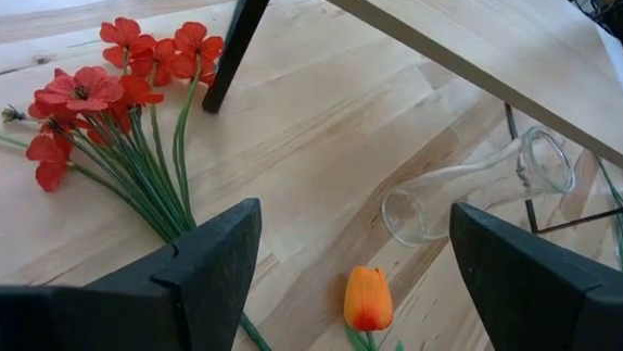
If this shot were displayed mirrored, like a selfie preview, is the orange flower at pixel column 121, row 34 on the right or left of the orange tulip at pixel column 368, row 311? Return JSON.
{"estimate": "right"}

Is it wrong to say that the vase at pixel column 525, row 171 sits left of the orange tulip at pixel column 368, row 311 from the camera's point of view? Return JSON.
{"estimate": "yes"}

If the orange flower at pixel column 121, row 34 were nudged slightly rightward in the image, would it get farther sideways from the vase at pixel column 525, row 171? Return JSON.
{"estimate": "no"}

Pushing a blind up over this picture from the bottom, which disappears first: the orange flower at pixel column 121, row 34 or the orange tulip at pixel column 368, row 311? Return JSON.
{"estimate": "the orange tulip"}

